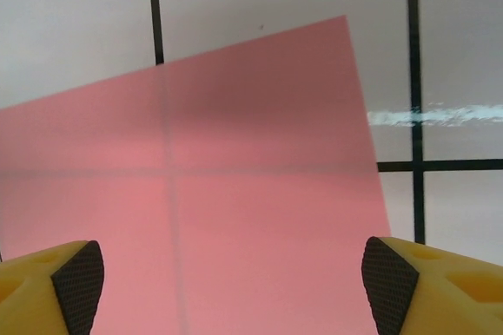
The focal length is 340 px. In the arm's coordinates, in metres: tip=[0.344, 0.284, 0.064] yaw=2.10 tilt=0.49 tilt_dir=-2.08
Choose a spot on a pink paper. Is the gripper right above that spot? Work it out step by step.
Pink paper: pixel (218, 172)
Spot straight below the gripper: (263, 206)
Error right in the picture ≈ -0.019 m
Error up in the picture ≈ 0.013 m
Picture right, in the arm's axes = (cos(yaw), sin(yaw)) = (cos(2.10), sin(2.10)) = (-0.505, 0.863)
Picture up, in the arm's axes = (-sin(yaw), cos(yaw)) = (-0.863, -0.505)
Move = error right × picture right + error up × picture up = -0.019 × (-0.505, 0.863) + 0.013 × (-0.863, -0.505) = (-0.002, -0.023) m
Goal = tip + move = (0.344, 0.284) + (-0.002, -0.023) = (0.342, 0.261) m
Length of the move = √((-0.002)² + (-0.023)²) = 0.023 m
Lined up (within 0.02 m)? 0.023 ≥ 0.02, so no
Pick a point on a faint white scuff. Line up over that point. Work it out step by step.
Faint white scuff: pixel (482, 114)
Spot straight below the gripper: (263, 206)
Error right in the picture ≈ 0.079 m
Error up in the picture ≈ 0.037 m
Picture right, in the arm's axes = (cos(yaw), sin(yaw)) = (cos(2.10), sin(2.10)) = (-0.505, 0.863)
Picture up, in the arm's axes = (-sin(yaw), cos(yaw)) = (-0.863, -0.505)
Move = error right × picture right + error up × picture up = 0.079 × (-0.505, 0.863) + 0.037 × (-0.863, -0.505) = (-0.072, 0.049) m
Goal = tip + move = (0.344, 0.284) + (-0.072, 0.049) = (0.272, 0.333) m
Length of the move = √((-0.072)² + 0.049²) = 0.087 m
Already lined up (within 0.02 m)? 0.087 ≥ 0.02, so no
